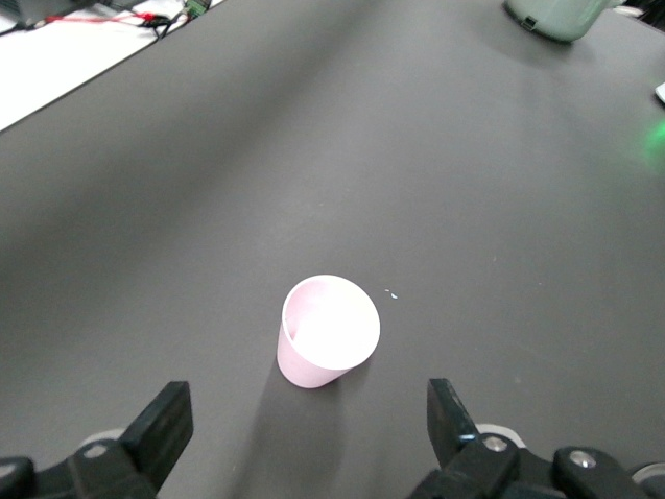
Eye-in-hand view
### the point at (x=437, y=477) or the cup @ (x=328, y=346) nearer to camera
the point at (x=437, y=477)

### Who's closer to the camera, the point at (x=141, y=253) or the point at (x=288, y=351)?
the point at (x=288, y=351)

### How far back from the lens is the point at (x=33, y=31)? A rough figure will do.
~52cm

